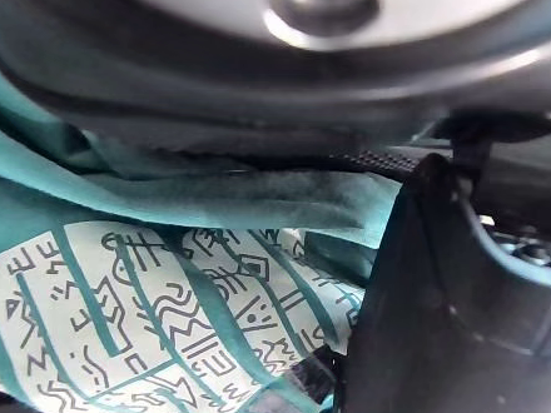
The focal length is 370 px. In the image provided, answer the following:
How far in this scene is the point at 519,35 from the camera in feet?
0.132

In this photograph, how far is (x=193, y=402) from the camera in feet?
0.274

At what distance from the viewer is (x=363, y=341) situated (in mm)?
68

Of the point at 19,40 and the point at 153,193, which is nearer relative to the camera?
the point at 19,40

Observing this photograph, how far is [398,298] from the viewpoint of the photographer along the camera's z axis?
5.8cm

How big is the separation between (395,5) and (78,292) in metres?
0.083

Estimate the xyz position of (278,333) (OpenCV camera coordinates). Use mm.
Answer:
(1, 28, 82)

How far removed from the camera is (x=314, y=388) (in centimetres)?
8.1

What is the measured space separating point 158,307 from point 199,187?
0.093 feet

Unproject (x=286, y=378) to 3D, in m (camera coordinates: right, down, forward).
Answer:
(0.002, 0.039, 0.082)

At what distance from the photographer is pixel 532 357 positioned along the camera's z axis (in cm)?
4.4

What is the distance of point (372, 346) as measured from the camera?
64 millimetres

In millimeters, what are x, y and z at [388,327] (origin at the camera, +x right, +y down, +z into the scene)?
(19, 21, 60)

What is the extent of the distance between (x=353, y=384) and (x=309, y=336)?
1.5 centimetres

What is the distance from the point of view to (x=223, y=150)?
6.7 cm

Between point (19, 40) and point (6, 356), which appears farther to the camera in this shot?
point (6, 356)

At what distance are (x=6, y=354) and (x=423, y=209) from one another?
0.304ft

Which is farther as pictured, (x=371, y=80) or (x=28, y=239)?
(x=28, y=239)

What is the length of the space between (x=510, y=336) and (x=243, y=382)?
58 millimetres

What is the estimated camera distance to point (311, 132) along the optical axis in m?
0.057

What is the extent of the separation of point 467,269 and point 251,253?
0.178 feet
